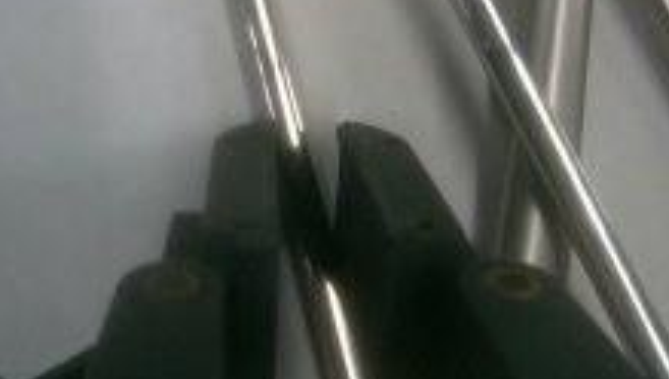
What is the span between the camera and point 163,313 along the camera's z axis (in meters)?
0.06

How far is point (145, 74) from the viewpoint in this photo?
0.10 meters

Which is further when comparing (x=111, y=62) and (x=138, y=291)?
(x=111, y=62)

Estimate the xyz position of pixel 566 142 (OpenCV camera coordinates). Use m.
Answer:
(0.039, -0.008, 0.119)

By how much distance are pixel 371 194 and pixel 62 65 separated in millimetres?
55

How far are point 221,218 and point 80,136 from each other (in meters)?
0.04

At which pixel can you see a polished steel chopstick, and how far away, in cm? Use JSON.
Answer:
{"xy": [252, 13], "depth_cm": 10.6}

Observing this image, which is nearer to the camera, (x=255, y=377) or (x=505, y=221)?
(x=255, y=377)

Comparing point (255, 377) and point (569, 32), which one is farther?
point (569, 32)

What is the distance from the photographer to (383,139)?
0.09m

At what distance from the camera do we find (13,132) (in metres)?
0.10

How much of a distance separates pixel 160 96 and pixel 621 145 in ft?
0.27

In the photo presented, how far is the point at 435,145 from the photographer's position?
0.386ft

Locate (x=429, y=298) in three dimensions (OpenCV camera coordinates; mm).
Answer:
(9, 11, 72)

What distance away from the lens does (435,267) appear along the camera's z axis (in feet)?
0.23

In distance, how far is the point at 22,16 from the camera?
0.318 feet

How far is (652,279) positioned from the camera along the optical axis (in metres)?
0.13

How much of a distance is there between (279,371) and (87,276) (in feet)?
0.11
